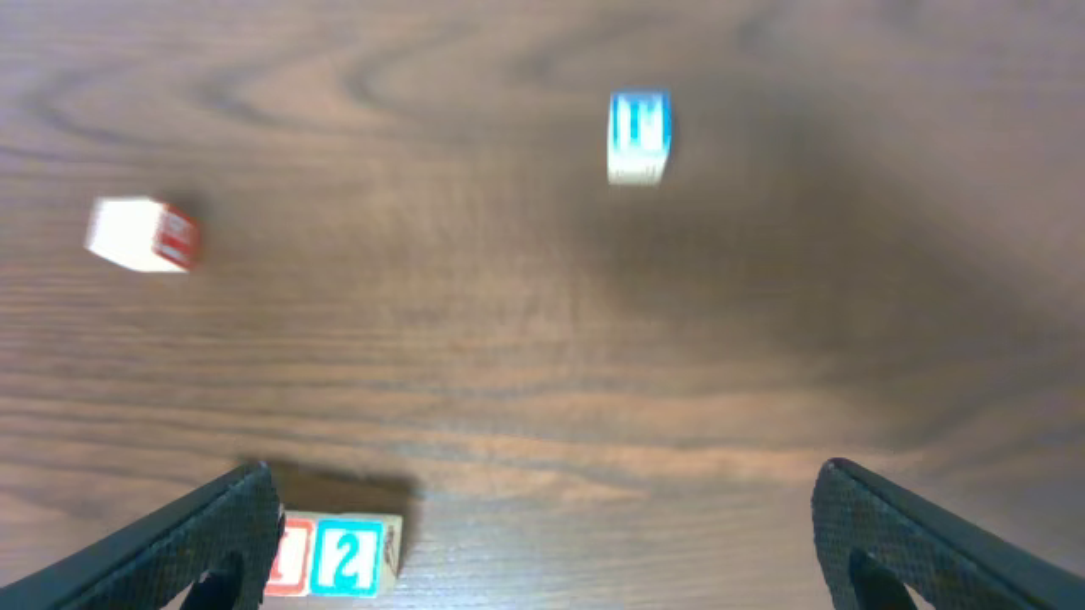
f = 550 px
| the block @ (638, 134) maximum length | 2in |
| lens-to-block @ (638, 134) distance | 11in |
